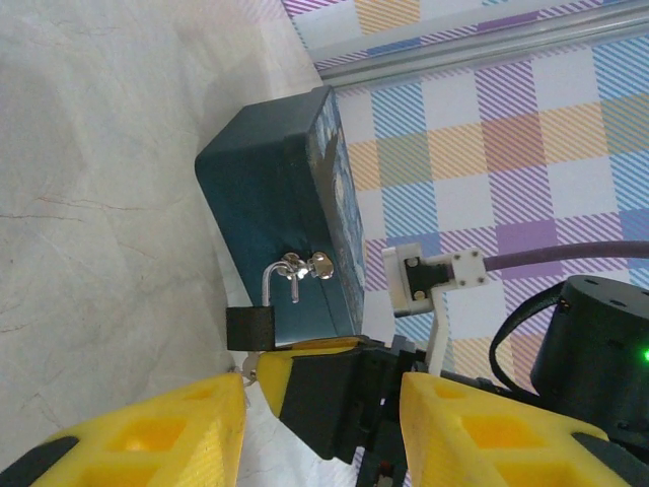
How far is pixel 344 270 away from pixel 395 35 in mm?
500

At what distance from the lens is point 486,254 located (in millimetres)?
642

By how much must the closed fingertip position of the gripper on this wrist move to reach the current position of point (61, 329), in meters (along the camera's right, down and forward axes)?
(-0.094, -0.005, 0.051)

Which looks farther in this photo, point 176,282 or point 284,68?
point 284,68

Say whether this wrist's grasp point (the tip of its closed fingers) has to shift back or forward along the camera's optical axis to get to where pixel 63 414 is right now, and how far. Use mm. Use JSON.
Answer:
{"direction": "forward", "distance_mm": 48}

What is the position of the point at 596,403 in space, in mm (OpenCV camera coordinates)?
(122, 69, 172)

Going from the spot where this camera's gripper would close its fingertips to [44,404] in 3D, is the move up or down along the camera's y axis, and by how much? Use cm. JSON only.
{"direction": "down", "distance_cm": 1.9}

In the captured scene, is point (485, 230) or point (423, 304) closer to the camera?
point (423, 304)

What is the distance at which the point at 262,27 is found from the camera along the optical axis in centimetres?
39.9

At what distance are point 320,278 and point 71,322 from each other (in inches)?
6.24

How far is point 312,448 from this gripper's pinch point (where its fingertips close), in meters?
0.141

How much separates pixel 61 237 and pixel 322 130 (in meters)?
0.180

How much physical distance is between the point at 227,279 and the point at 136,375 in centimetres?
10.2

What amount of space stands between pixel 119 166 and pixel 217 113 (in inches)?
4.64

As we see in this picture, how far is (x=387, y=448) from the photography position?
7.50 inches

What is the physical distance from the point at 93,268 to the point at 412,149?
0.608 m

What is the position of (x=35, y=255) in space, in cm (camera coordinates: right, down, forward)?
(-9.8, 0.4, 13.7)

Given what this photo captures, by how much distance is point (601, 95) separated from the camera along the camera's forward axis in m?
0.617

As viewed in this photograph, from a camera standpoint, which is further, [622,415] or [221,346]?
[221,346]

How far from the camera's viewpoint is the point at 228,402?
7.8 cm

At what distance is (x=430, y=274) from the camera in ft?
0.701

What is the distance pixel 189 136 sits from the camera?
0.242 m

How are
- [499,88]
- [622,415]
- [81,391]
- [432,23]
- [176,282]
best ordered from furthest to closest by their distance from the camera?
1. [499,88]
2. [432,23]
3. [176,282]
4. [622,415]
5. [81,391]

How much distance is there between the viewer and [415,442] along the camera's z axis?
0.081m

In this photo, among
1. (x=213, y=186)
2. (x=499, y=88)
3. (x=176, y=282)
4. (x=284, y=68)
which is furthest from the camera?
(x=499, y=88)

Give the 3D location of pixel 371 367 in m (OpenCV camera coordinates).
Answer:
(0.028, 0.065, 0.212)

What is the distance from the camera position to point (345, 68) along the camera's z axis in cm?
69.0
